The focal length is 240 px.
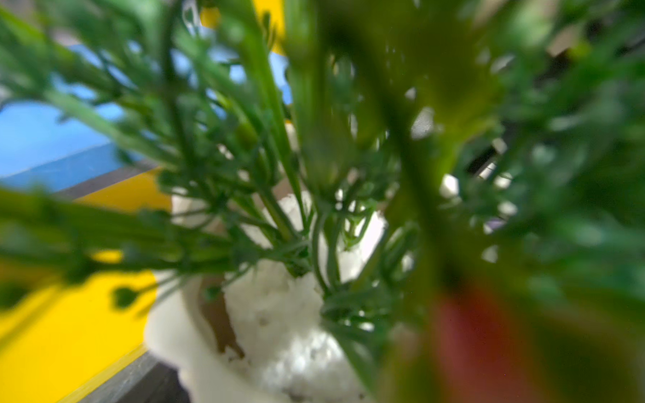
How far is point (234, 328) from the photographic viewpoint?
88mm

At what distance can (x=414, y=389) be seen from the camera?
4.2 cm

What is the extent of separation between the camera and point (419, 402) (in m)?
0.041

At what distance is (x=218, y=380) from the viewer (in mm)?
76

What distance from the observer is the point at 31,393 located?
145mm

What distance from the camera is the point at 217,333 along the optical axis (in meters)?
0.077
